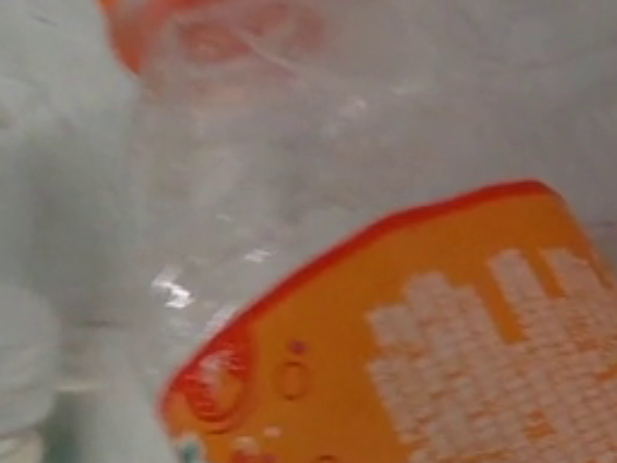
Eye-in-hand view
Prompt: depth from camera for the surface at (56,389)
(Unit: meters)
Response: 0.18 m

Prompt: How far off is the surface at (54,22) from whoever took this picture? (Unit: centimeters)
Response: 20 cm

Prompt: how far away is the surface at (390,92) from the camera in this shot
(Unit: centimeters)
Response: 15 cm

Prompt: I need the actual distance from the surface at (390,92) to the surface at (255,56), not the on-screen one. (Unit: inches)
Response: 1 in

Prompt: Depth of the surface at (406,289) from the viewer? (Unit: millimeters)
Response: 102 mm

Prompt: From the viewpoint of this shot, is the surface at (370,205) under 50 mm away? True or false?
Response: false

